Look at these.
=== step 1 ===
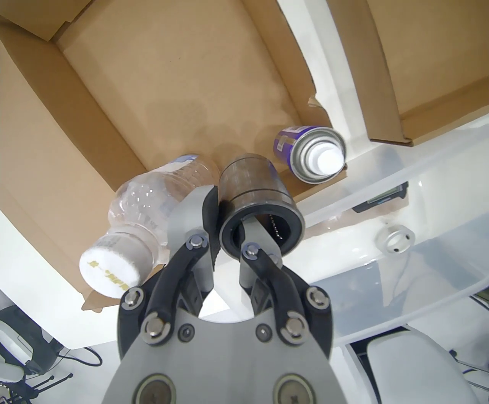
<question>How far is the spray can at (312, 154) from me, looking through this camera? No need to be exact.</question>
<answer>127 mm</answer>
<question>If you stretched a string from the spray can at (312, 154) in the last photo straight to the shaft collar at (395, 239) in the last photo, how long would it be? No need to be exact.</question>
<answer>245 mm</answer>
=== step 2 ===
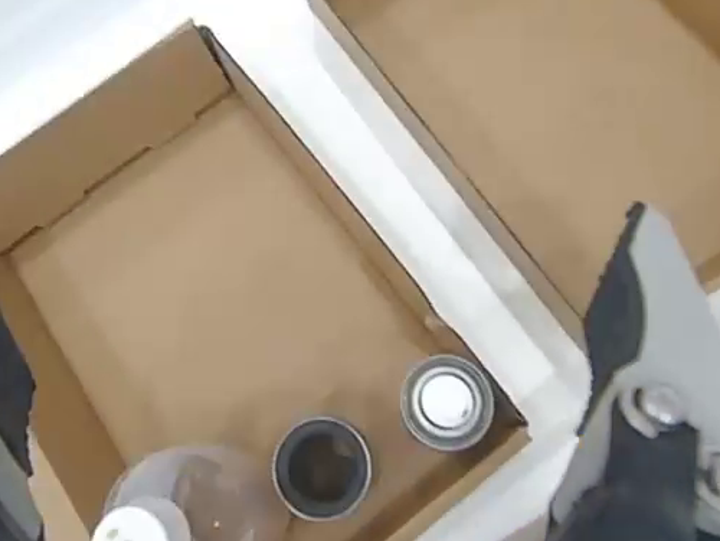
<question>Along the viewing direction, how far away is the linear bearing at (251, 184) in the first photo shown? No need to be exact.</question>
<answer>120 mm</answer>
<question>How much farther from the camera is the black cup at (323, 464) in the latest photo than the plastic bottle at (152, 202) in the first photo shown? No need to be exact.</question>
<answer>247 mm</answer>
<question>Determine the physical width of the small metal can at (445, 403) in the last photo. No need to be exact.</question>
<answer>44 mm</answer>
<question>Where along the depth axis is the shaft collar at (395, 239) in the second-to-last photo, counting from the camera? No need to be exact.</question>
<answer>260 mm</answer>
